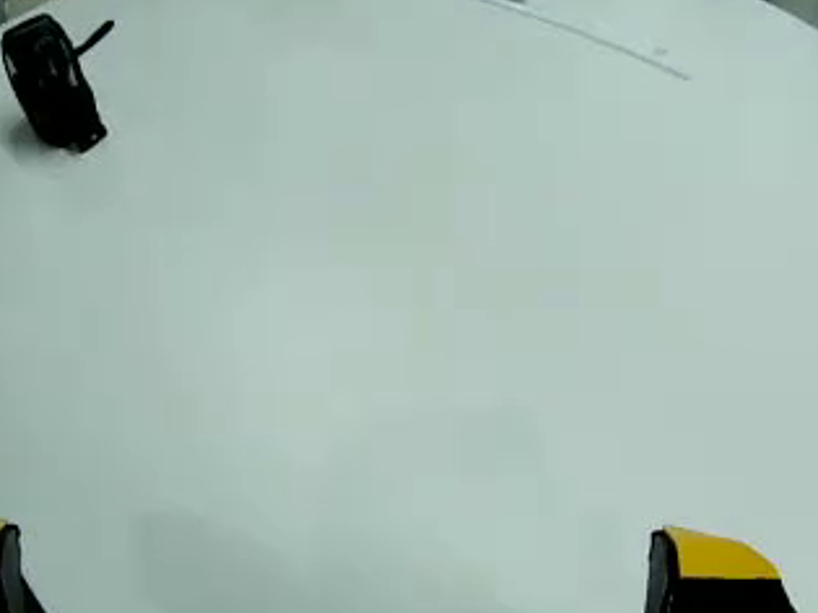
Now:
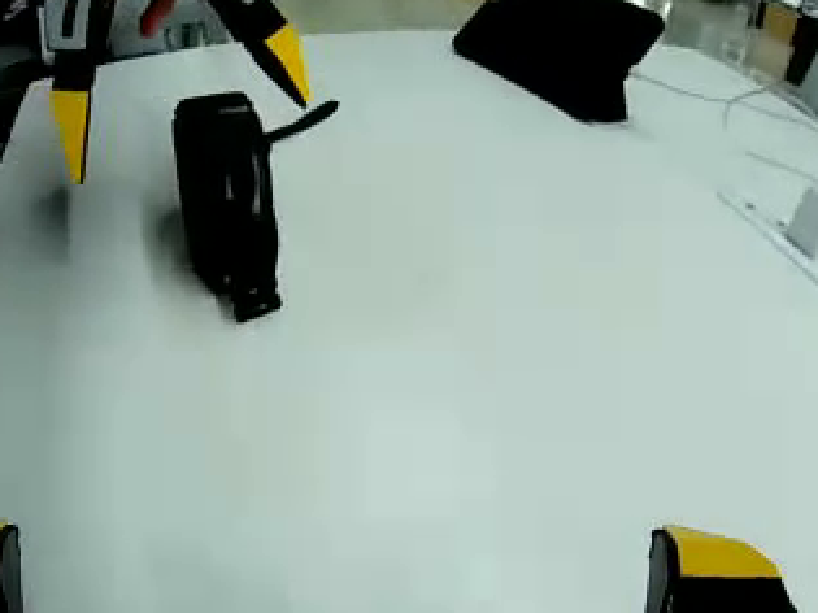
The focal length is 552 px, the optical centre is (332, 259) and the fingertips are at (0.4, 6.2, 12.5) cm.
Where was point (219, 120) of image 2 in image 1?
[36, 32]
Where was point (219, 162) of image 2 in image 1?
[43, 57]
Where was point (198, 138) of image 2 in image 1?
[25, 48]
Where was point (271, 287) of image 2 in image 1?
[98, 127]
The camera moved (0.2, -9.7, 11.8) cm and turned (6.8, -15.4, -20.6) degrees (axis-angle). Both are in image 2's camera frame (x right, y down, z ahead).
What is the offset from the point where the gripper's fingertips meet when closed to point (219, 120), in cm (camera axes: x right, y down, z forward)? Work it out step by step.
Same point in image 1: (36, 32)
Lens distortion: too large to triangulate
Depth ≈ 25.7 cm
Right of the camera ≈ -5.5 cm
Down from the camera ≈ -6.7 cm
From the fingertips = (right, down, depth) - fingertips = (-5.5, -6.7, 25.7) - (0.4, 6.2, 12.5) = (-5.9, -12.9, 13.2) cm
Between the fingers? no
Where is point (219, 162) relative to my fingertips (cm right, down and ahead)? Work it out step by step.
Same point in image 1: (43, 57)
Lens distortion: too large to triangulate
Depth ≈ 25.6 cm
Right of the camera ≈ -5.4 cm
Down from the camera ≈ -4.6 cm
From the fingertips = (right, down, depth) - fingertips = (-5.4, -4.6, 25.6) - (0.4, 6.2, 12.5) = (-5.8, -10.8, 13.1) cm
Between the fingers? no
